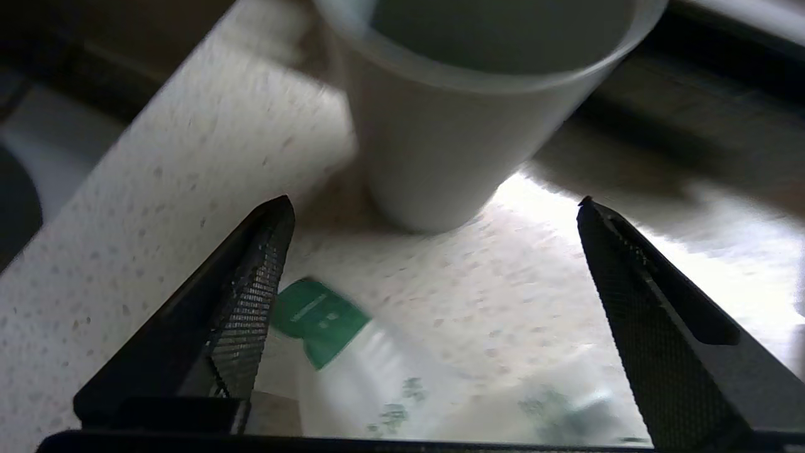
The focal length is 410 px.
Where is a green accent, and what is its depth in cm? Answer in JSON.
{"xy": [314, 315], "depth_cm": 13.3}
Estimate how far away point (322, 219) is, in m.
0.183
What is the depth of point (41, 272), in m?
0.170
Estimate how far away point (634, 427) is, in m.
0.156
